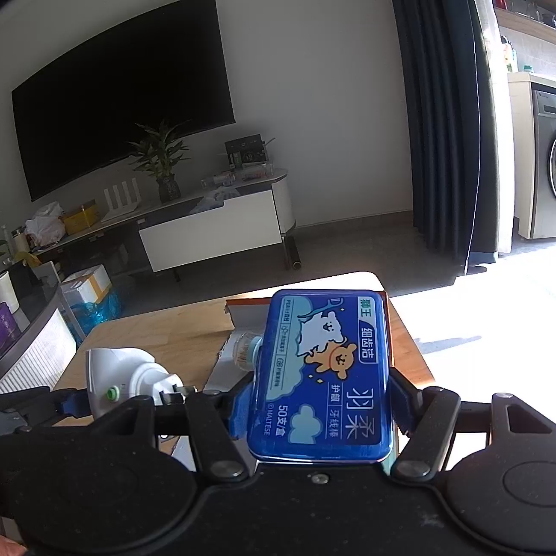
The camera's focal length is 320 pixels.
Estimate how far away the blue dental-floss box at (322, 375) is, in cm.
12.4
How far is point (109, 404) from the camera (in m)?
0.15
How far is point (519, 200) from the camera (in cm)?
142.6
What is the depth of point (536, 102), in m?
1.05
